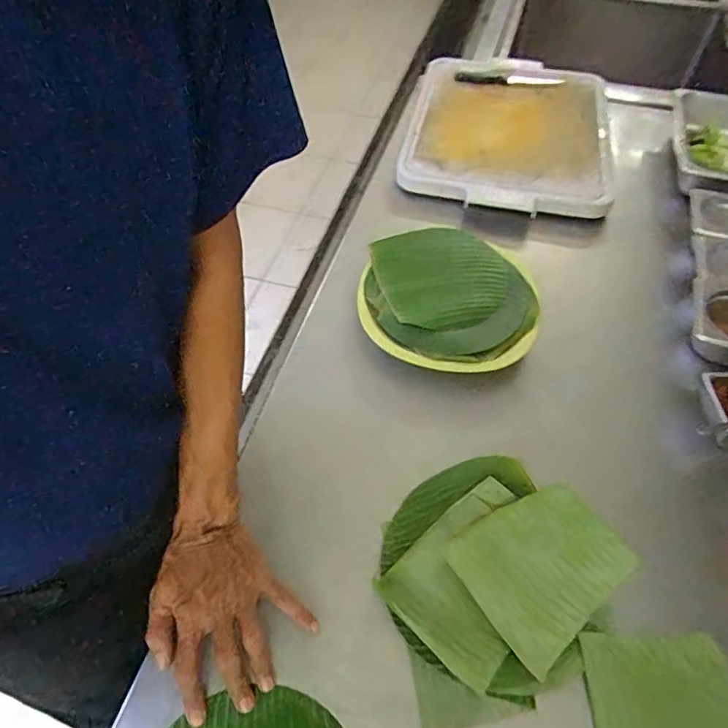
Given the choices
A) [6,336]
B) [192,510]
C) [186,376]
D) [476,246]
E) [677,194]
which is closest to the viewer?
[6,336]

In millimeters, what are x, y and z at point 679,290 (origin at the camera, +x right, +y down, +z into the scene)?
(460, -107, 755)

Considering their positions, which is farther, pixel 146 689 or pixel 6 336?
pixel 146 689

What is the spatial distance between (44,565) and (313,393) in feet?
1.10

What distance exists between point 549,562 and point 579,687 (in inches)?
4.08

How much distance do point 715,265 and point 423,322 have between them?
1.395 ft

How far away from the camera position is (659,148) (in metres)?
1.01

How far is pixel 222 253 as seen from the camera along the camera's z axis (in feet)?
1.31

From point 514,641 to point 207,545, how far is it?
28.9 cm

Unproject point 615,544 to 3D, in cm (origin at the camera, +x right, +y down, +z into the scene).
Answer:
(23.7, 17.0, 48.9)

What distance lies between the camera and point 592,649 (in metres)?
0.47

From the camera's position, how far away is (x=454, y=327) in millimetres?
670

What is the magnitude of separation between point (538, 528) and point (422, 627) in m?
0.15

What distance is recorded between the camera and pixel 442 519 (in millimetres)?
526

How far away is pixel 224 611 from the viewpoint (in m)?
0.45

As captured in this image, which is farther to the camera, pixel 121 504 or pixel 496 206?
pixel 496 206

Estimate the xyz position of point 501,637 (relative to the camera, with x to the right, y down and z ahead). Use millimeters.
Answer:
(122, 244, 462)

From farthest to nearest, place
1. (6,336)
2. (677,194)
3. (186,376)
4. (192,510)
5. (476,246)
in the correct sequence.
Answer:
(677,194) → (476,246) → (192,510) → (186,376) → (6,336)

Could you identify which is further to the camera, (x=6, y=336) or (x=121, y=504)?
(x=121, y=504)

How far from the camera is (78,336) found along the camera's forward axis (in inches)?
15.40

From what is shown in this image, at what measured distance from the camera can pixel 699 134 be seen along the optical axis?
1.04 metres

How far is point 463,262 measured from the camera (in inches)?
29.40

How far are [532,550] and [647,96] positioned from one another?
3.808 ft
